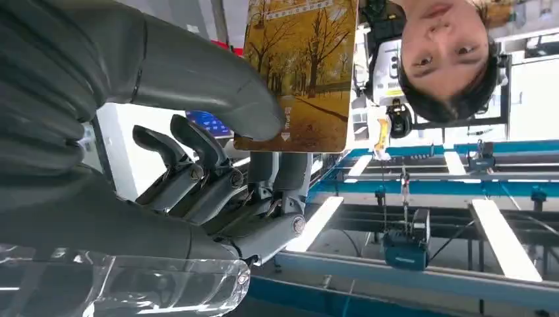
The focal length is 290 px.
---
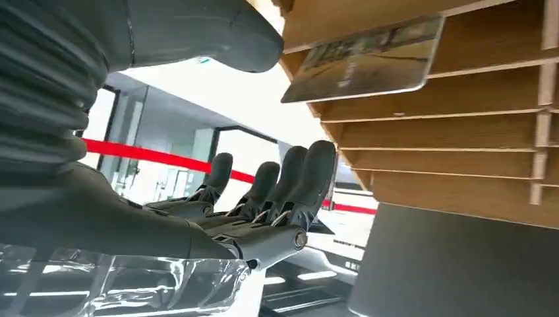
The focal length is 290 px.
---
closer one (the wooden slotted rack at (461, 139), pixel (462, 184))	wooden slotted rack at (461, 139)
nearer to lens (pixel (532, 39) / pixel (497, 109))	pixel (532, 39)
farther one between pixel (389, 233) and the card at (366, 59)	pixel (389, 233)
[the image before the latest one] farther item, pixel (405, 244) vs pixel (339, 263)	pixel (339, 263)
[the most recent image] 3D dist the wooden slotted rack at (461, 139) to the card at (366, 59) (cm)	8
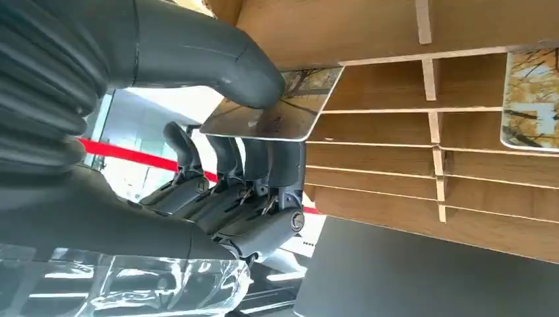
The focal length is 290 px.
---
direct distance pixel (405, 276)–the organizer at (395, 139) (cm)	15
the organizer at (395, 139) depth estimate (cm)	14
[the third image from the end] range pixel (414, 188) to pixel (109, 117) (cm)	422
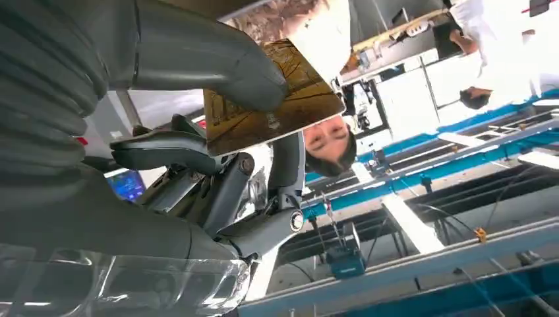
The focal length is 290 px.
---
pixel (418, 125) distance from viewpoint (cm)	696
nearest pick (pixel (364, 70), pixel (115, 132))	pixel (115, 132)
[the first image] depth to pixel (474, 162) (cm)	377
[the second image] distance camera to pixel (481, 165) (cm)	16
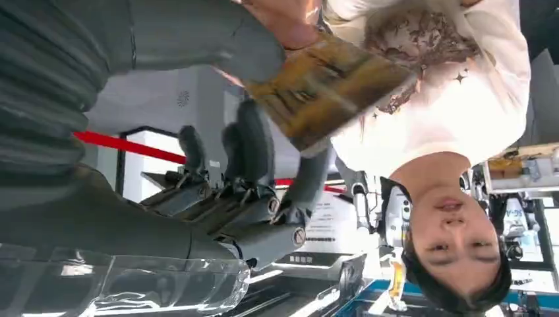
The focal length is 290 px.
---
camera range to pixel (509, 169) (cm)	228
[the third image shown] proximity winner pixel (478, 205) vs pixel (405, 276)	pixel (478, 205)
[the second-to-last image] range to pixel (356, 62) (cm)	297
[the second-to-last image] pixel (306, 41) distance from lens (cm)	82
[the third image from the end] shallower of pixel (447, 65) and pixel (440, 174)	pixel (447, 65)
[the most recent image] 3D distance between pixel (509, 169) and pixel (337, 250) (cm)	534
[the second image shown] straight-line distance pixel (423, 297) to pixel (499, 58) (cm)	20
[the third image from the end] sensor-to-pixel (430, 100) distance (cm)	12
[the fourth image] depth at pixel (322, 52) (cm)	84
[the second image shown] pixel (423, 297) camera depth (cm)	23
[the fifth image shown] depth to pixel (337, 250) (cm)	713
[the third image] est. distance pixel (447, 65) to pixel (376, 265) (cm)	19
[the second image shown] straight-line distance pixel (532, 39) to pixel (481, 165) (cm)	8
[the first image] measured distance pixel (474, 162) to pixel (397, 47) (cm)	290
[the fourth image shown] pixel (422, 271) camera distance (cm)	232
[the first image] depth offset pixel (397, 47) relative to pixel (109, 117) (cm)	-149
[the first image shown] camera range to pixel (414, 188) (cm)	432
